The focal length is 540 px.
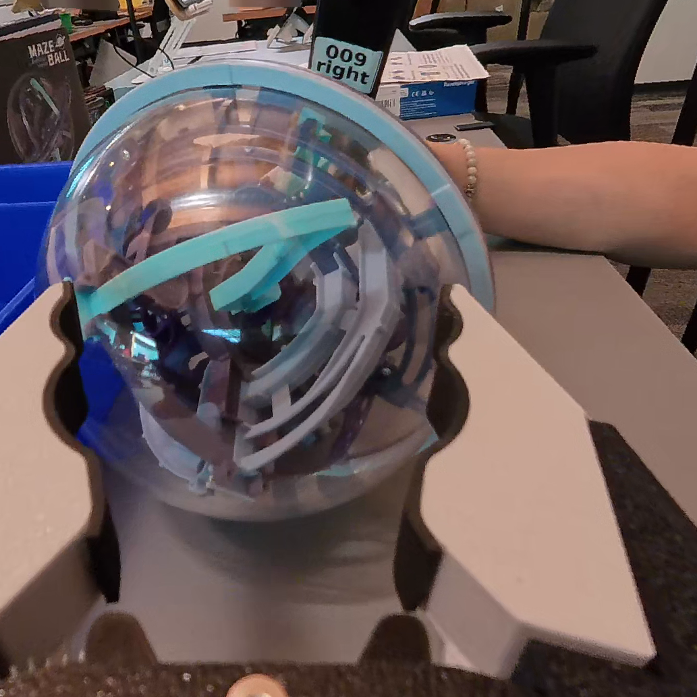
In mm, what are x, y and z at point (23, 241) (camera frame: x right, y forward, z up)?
(-231, 347, 76)

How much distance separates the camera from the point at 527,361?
111mm

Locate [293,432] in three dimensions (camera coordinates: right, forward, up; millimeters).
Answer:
(-16, 143, -22)

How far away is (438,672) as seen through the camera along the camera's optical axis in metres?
0.056

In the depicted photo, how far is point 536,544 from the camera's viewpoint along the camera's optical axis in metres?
0.075

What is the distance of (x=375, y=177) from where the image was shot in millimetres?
149

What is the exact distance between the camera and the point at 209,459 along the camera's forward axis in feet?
0.488

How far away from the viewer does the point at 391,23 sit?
0.296 metres

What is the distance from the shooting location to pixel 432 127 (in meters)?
0.752

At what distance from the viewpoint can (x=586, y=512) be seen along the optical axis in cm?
8.1

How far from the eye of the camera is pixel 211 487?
15.3 centimetres
